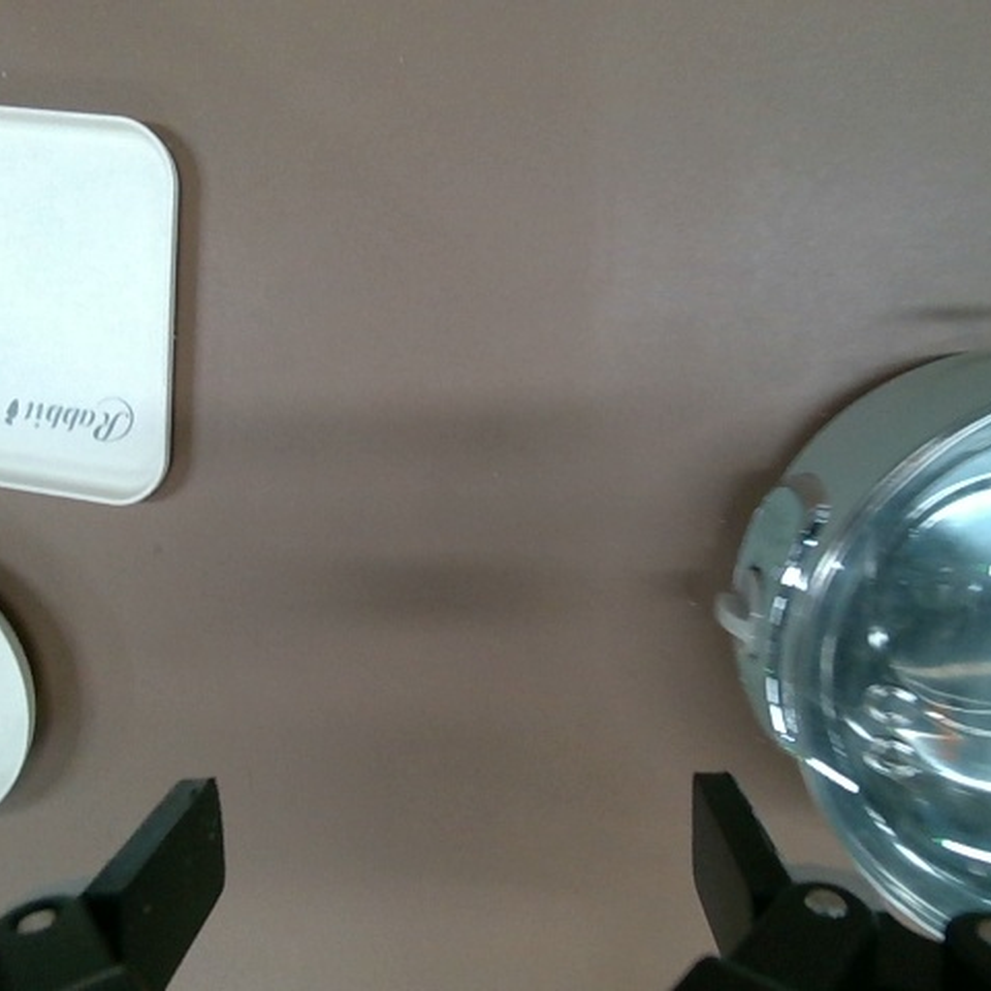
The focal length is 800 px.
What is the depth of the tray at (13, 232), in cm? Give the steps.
Actual size ≈ 22.1 cm
Opposite edges: (0, 484), (12, 109)
Size in the image = sqrt((12 - 0)^2 + (484 - 109)^2) = 375 px
Depth = focal length * actual size / size in the image = 800 * 22.1 / 375 = 47.1 cm
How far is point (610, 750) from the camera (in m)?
0.464
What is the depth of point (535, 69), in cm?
40.1
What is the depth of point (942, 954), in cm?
9.8
